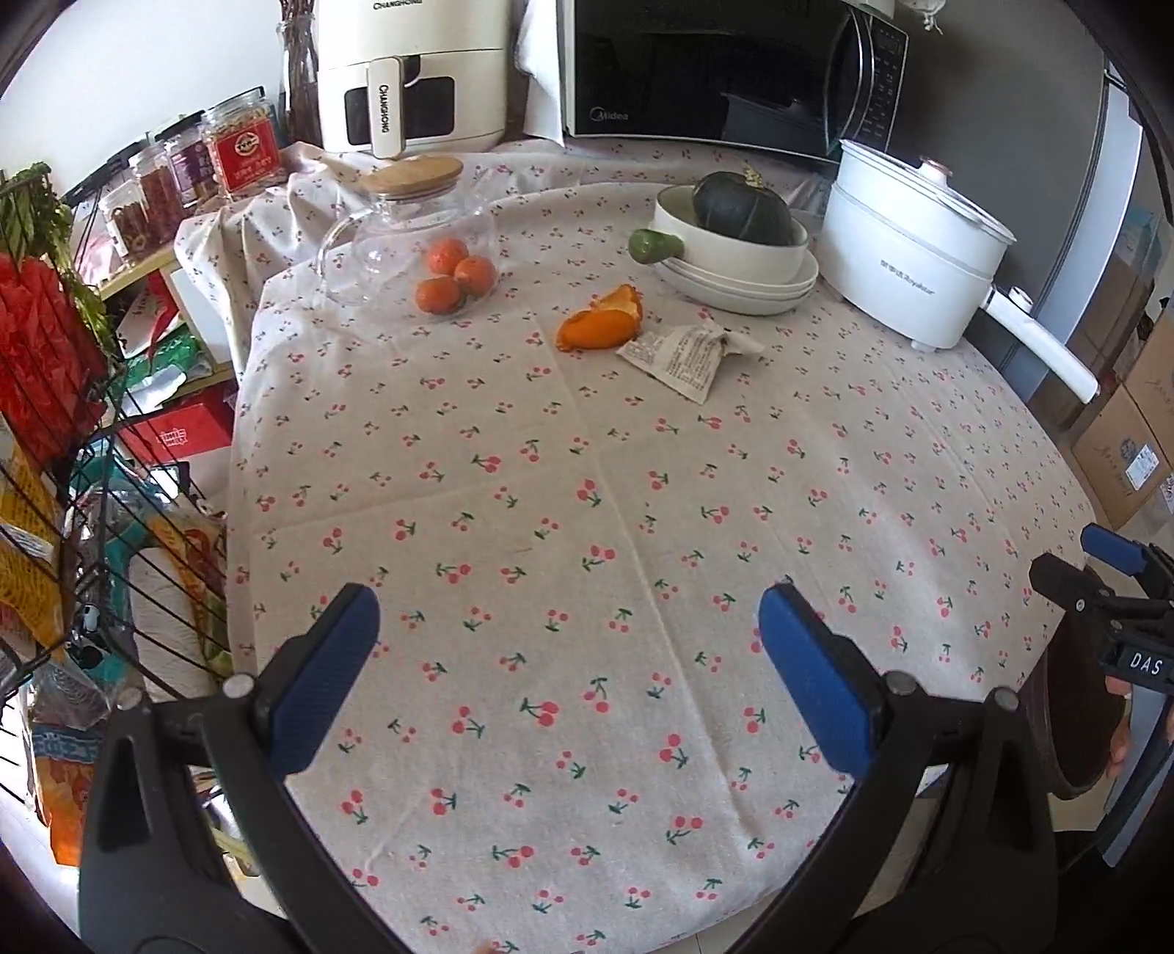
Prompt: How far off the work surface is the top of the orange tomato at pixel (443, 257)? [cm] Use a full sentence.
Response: The top of the orange tomato at pixel (443, 257) is 5.7 centimetres above the work surface.

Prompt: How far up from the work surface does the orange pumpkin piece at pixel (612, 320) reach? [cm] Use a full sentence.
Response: The orange pumpkin piece at pixel (612, 320) stands 3.4 centimetres high.

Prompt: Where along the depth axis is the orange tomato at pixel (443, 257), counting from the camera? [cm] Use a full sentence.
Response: The distance from the camera to the orange tomato at pixel (443, 257) is 34.9 centimetres.

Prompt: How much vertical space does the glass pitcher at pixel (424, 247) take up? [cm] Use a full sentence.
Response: In this pose, the height of the glass pitcher at pixel (424, 247) is 12.1 centimetres.

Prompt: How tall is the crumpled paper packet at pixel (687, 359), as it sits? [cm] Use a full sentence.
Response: The crumpled paper packet at pixel (687, 359) rises 3.1 centimetres from the work surface.

